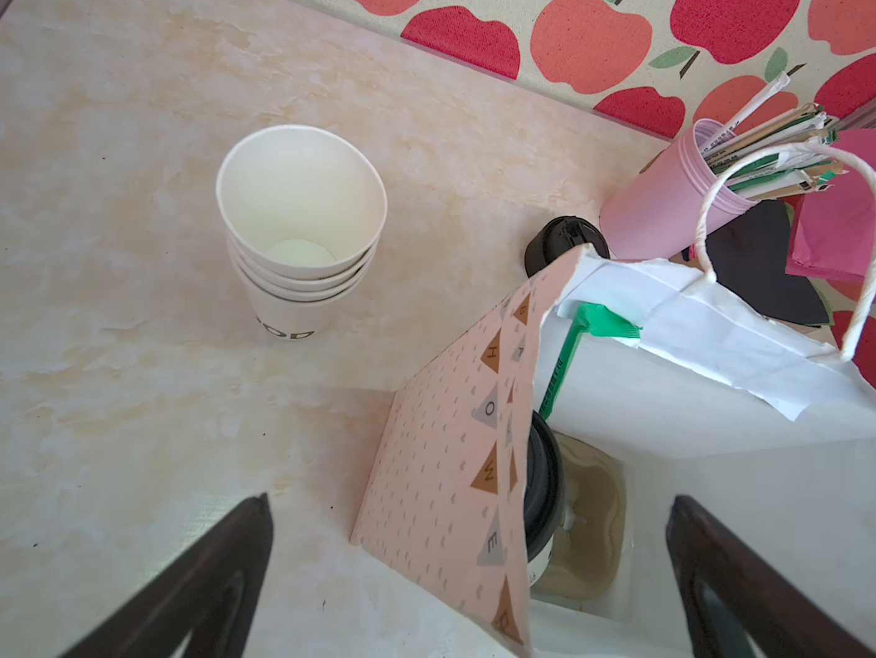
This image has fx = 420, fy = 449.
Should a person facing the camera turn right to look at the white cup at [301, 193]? yes
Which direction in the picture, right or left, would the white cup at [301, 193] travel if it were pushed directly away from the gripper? left
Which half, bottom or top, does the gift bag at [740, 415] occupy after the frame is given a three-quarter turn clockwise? top
